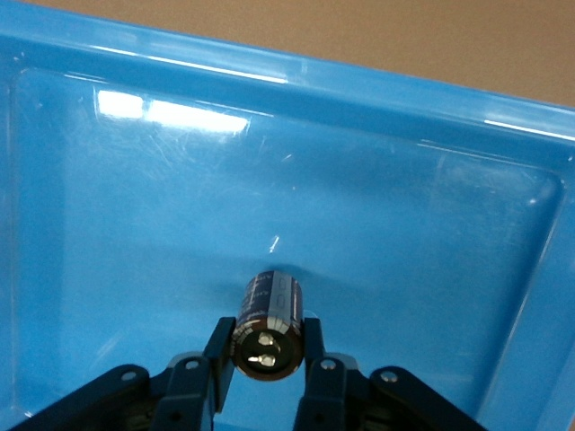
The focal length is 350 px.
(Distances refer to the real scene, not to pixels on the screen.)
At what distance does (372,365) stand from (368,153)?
12.3 centimetres

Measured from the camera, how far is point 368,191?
17.8cm

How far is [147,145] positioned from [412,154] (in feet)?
0.442

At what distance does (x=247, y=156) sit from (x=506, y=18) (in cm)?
13.5

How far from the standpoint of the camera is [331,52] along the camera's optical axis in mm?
164

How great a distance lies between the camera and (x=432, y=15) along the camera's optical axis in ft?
0.519

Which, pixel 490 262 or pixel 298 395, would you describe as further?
pixel 298 395

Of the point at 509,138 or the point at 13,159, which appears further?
the point at 13,159

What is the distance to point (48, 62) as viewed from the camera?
0.163 metres

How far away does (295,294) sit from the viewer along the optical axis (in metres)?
0.157

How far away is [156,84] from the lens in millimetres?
166

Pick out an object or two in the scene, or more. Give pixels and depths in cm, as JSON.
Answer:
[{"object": "blue floor", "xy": [377, 224], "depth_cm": 18.2}, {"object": "capacitor", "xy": [269, 318], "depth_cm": 13.2}]

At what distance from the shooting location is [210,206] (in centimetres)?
18.5

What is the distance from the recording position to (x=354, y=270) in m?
0.189

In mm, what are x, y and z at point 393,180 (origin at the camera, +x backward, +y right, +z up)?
(-177, 53, 20)

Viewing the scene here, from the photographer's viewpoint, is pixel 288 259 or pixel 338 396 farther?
pixel 288 259

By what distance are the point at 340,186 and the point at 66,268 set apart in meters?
0.161

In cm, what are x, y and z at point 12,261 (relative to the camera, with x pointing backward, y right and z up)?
(-19.8, -15.9, -2.4)
